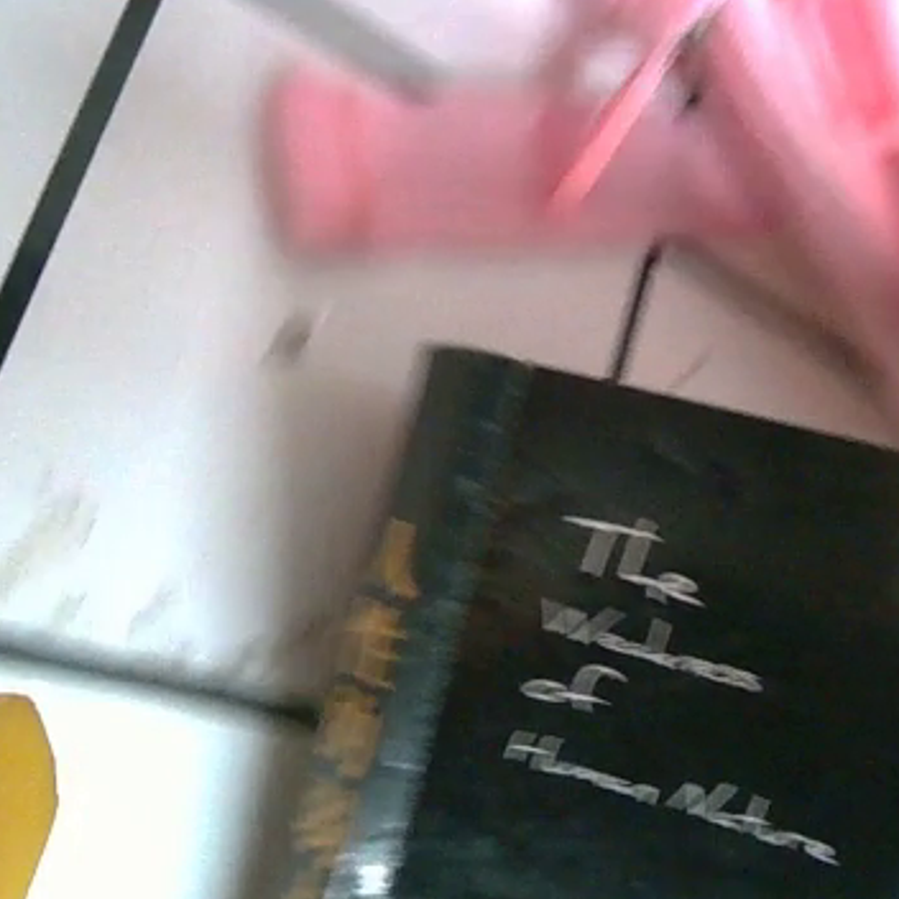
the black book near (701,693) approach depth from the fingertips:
1.9 centimeters
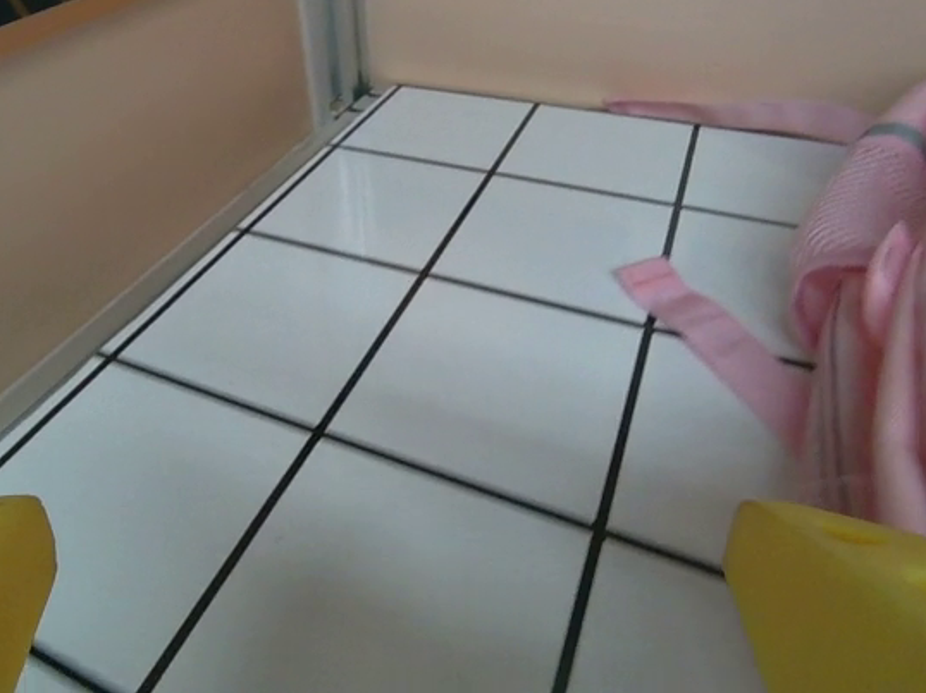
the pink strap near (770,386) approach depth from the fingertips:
13.8 centimeters
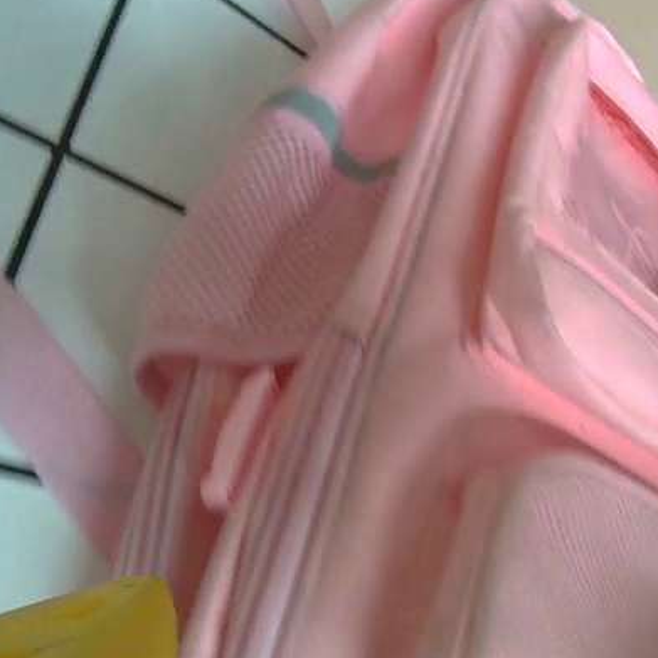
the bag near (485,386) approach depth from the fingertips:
8.0 centimeters
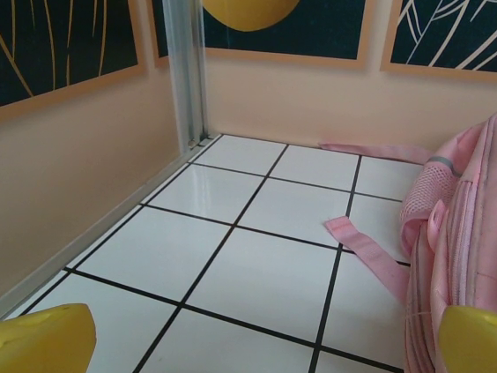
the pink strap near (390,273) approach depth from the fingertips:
15.3 centimeters
